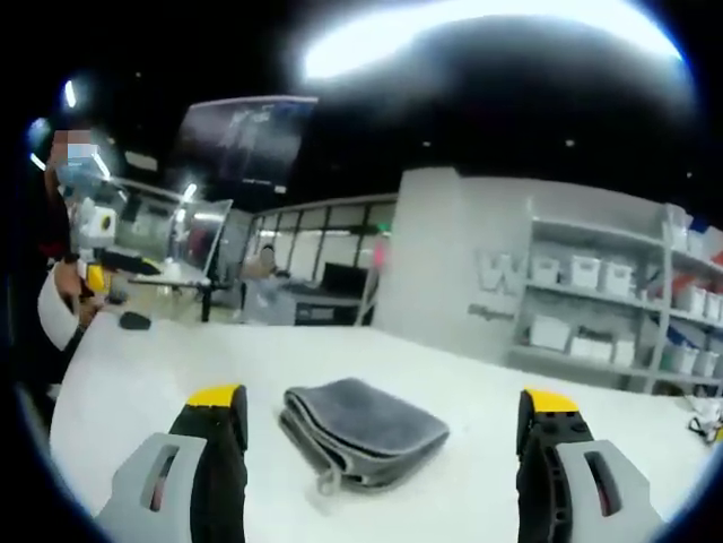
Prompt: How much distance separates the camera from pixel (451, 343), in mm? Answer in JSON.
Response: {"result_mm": 2645}

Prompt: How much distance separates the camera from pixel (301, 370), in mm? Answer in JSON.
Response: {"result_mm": 493}

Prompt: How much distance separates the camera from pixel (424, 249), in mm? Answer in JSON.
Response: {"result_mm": 2946}

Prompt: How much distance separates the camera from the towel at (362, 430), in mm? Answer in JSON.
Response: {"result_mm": 236}

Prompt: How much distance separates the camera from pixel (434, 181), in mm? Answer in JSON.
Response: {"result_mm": 2952}

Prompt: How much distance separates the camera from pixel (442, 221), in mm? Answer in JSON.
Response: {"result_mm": 2862}

